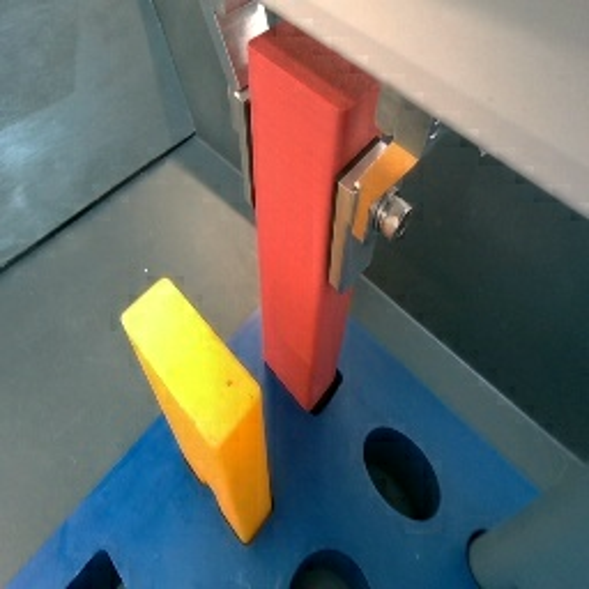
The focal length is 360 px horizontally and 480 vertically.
Which is the closer of the two, the spot at pixel (51, 521) or the spot at pixel (106, 272)?
=> The spot at pixel (51, 521).
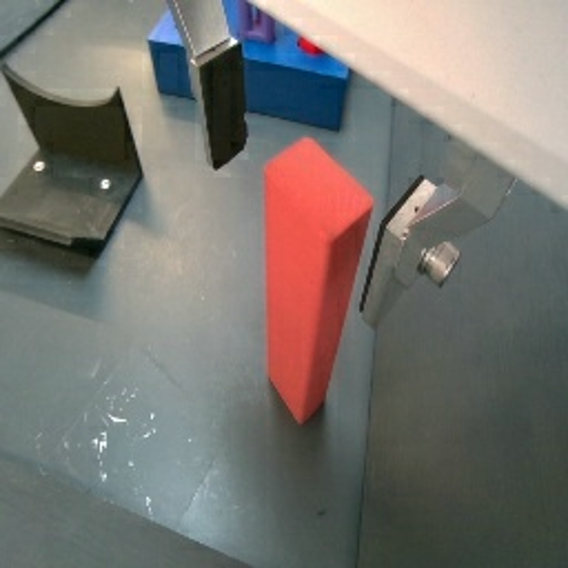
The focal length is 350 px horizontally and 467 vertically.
Which is the closer of the two, the spot at pixel (376, 92) or the spot at pixel (482, 538)?
=> The spot at pixel (482, 538).
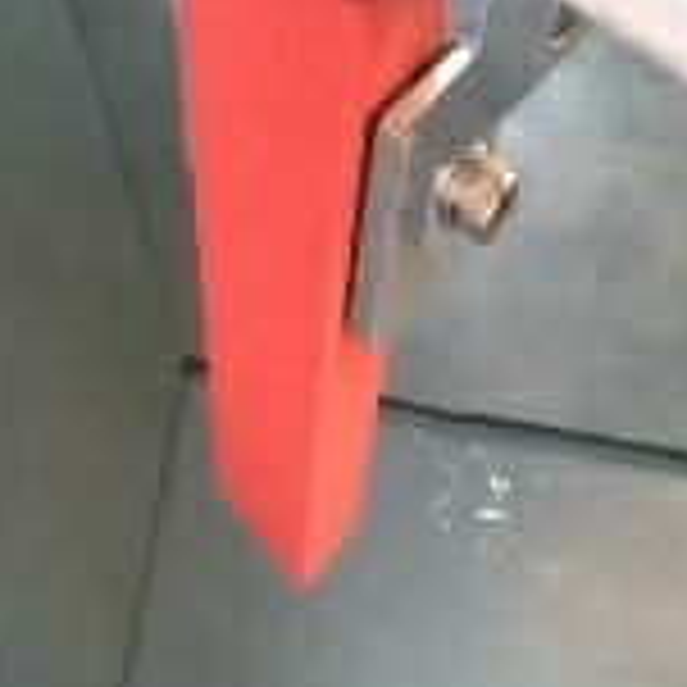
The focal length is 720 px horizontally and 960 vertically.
Which is the closer of the two, the spot at pixel (25, 88) or the spot at pixel (338, 325)?
=> The spot at pixel (338, 325).
